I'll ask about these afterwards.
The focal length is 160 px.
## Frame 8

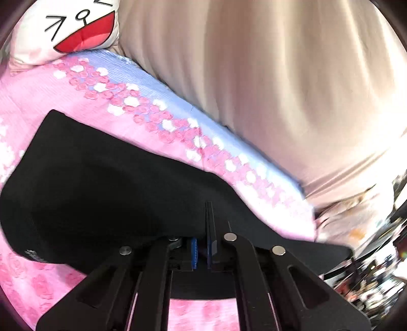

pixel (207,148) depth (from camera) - 15 inches
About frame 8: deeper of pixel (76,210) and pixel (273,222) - pixel (273,222)
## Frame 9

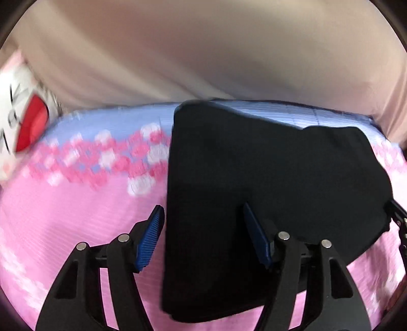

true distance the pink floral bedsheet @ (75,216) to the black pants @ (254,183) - 8 inches
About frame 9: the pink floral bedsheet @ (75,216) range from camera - 6 inches
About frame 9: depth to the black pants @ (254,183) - 5 inches
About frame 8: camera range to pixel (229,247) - 3 inches
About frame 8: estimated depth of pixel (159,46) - 12 inches
